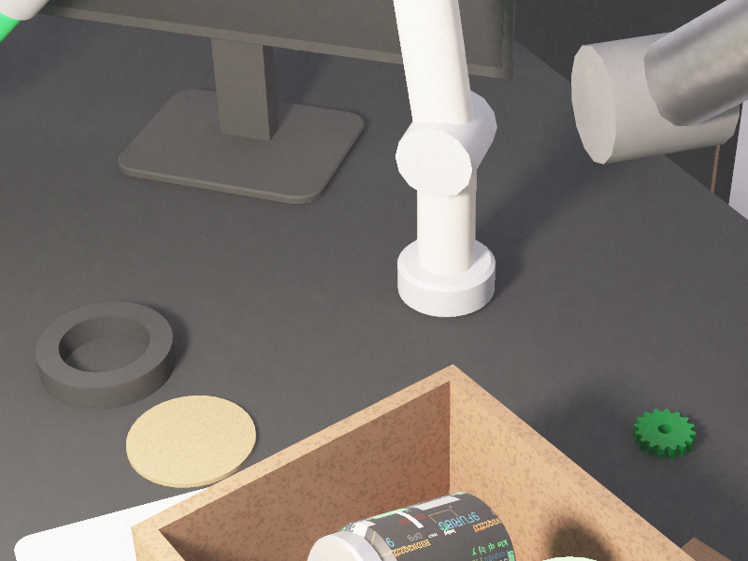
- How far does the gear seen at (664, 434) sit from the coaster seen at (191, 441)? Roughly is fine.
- 0.4 m
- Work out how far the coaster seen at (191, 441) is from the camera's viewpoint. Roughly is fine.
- 1.2 m
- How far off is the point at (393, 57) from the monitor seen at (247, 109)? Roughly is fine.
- 0.2 m
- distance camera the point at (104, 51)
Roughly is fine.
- 1.7 m
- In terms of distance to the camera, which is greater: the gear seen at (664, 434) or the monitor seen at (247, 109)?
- The monitor
